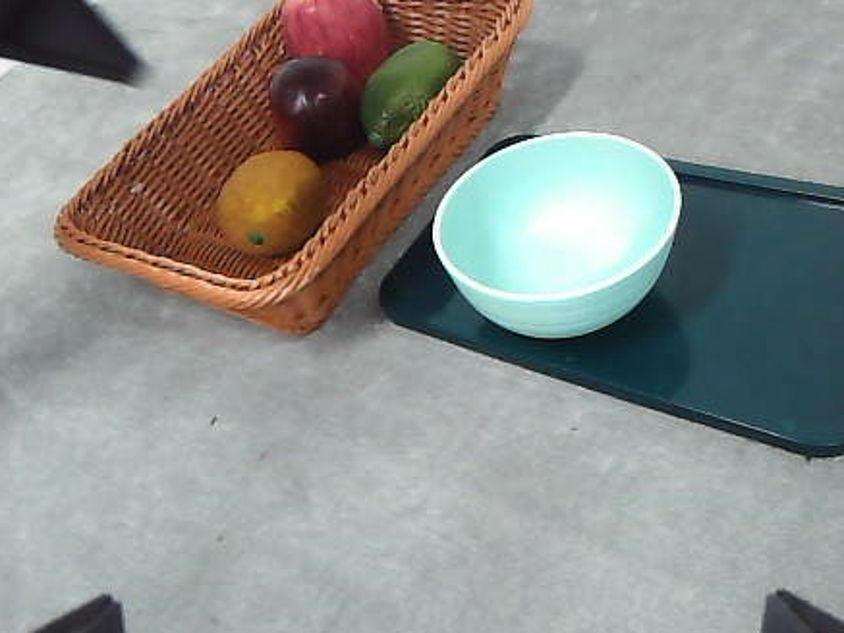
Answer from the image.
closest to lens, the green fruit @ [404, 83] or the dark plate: the dark plate
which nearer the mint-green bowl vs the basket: the mint-green bowl
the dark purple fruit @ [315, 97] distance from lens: 0.531 m
